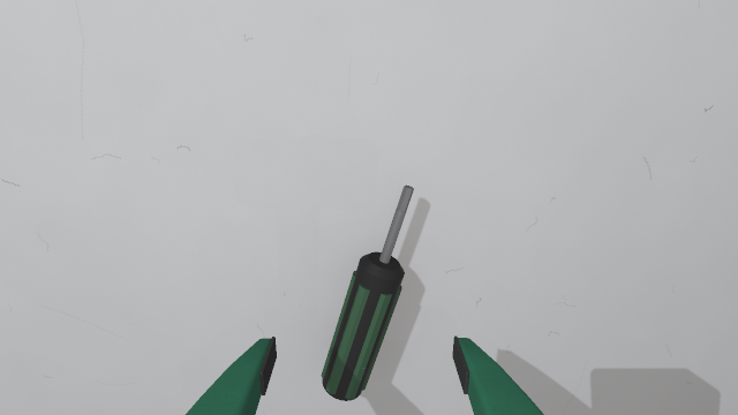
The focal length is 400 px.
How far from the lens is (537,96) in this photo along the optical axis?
0.157 meters

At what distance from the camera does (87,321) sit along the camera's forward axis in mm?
190

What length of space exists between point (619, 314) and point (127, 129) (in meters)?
0.237

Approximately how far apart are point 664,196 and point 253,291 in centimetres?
18.8

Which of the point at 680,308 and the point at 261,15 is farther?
the point at 680,308

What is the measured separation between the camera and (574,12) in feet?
0.481

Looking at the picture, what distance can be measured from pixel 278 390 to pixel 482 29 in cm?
19.4

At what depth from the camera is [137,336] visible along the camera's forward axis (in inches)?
7.62

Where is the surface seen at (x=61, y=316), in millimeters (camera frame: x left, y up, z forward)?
(145, -51, 188)

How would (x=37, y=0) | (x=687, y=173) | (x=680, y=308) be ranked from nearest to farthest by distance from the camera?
(x=37, y=0), (x=687, y=173), (x=680, y=308)

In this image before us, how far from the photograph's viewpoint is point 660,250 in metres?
0.184

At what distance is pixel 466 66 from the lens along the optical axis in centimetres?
15.3

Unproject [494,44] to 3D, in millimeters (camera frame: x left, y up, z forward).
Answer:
(-47, 61, 150)

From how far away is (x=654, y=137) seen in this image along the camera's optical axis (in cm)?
16.5

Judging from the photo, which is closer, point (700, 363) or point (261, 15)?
point (261, 15)

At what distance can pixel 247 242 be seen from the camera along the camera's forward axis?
177 mm

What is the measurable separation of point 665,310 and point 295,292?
0.181 meters
